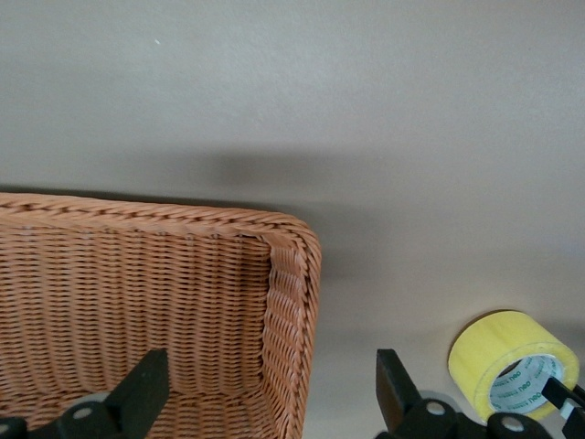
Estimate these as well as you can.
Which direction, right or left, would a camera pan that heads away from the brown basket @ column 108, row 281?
right
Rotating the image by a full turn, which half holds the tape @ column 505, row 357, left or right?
right
